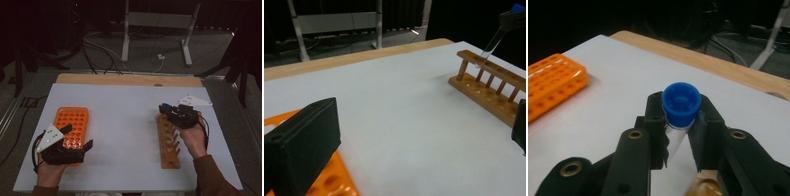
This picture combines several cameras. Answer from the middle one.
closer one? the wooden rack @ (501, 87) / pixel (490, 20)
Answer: wooden rack @ (501, 87)
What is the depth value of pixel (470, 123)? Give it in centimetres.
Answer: 33.4
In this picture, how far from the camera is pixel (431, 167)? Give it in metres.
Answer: 0.258
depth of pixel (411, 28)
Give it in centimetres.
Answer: 265.9
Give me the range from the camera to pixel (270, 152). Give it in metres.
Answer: 0.058
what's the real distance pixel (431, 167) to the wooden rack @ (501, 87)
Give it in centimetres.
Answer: 25.4
